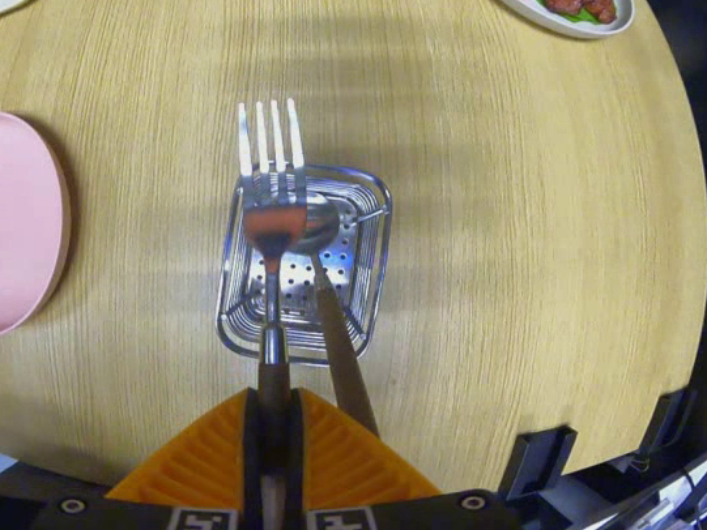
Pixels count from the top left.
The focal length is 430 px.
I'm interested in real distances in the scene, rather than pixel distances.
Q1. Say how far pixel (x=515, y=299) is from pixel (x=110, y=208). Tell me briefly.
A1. Roughly 30.8 centimeters in a straight line.

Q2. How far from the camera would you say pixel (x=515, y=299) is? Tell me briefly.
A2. Depth: 30.4 centimeters.

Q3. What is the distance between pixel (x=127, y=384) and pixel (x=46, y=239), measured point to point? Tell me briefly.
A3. Around 14.3 centimeters.

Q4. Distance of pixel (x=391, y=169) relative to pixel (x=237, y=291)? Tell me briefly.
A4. 14.4 centimeters or so.

